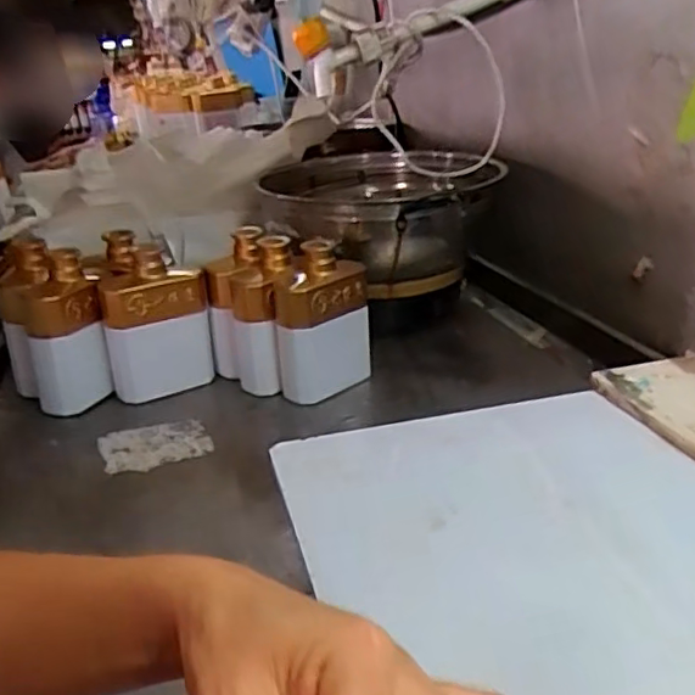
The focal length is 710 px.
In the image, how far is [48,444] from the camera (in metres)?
0.73

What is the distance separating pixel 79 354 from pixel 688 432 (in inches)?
24.29

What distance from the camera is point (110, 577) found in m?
0.28

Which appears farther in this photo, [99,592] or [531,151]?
[531,151]

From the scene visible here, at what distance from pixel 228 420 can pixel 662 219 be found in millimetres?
496

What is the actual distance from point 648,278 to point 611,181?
12.2 centimetres

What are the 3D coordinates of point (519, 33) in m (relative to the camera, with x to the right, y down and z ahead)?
(0.213, -0.389, 0.909)

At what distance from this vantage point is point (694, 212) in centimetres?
66.4

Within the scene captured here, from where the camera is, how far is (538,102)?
86.4 centimetres

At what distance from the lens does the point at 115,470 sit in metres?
0.70

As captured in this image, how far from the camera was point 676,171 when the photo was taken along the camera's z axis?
0.68 meters

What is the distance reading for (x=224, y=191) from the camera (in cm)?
103.3

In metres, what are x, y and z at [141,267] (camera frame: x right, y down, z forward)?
(-0.225, -0.087, 0.788)

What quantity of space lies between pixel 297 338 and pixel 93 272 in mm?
276

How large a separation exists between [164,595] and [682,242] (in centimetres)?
61.7

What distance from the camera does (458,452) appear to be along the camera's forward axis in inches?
18.53

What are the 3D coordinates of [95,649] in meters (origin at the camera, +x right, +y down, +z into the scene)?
(-0.101, 0.120, 0.279)

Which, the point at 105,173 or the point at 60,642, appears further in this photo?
the point at 105,173

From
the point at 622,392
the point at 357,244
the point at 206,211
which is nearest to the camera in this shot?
the point at 622,392

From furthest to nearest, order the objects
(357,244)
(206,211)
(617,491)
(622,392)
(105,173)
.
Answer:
(105,173)
(206,211)
(357,244)
(622,392)
(617,491)

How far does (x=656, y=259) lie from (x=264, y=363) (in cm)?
43.6

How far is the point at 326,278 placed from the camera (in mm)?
767

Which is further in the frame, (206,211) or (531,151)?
(206,211)
